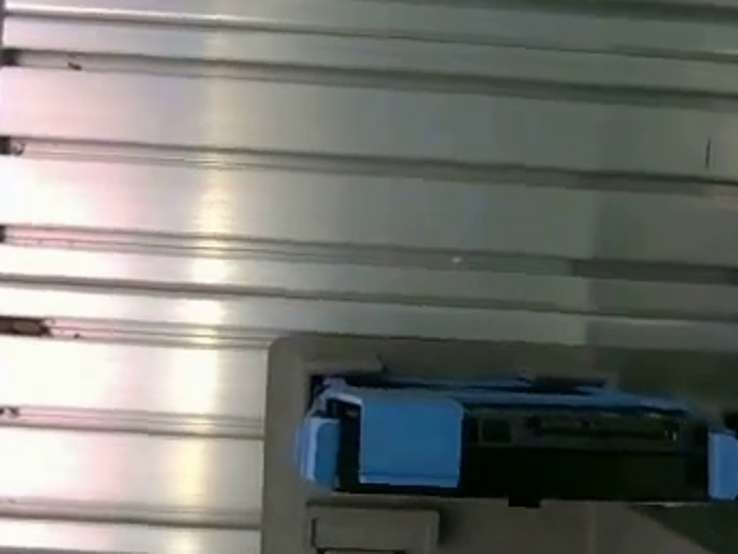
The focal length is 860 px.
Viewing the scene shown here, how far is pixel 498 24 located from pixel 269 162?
122mm

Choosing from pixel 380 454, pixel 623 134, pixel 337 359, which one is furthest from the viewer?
pixel 623 134

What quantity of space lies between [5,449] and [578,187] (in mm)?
282

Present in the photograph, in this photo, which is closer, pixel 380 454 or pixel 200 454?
pixel 380 454

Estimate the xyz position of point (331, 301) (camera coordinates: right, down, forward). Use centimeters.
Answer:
(-1.7, 1.1, 38.0)

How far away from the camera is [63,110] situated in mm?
380

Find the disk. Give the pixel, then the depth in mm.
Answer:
(526, 443), 224 mm

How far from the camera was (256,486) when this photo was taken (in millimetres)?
372

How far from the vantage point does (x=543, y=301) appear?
0.384 m

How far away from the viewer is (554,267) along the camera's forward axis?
15.19 inches

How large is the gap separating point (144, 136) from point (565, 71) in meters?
0.193

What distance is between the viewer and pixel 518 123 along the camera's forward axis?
0.389m

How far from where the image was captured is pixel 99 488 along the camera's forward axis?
36.9 cm

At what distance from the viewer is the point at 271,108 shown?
384mm

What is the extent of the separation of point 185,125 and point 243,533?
18.3 cm

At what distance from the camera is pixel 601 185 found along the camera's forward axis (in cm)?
39.3

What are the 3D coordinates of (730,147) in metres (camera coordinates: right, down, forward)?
(0.165, -0.059, 0.393)

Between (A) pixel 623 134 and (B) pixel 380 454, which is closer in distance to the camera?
(B) pixel 380 454
